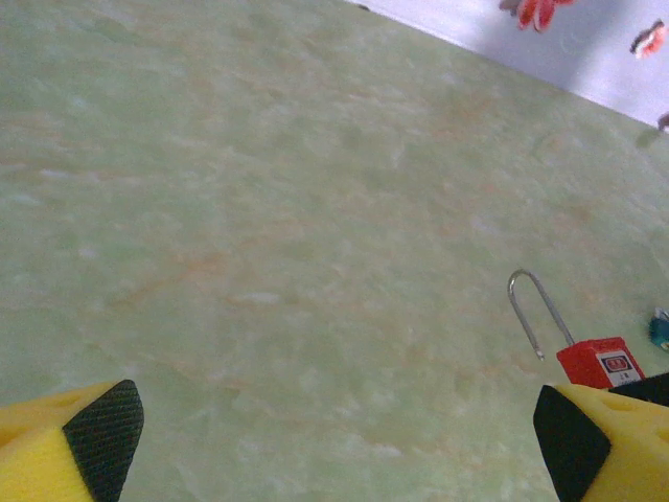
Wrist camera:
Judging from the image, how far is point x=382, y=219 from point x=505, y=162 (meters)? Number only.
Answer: 0.190
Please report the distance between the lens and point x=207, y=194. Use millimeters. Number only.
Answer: 303
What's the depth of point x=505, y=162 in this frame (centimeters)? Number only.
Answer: 44.4
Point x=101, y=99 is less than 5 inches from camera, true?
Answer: No
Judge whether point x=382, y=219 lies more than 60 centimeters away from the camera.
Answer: No
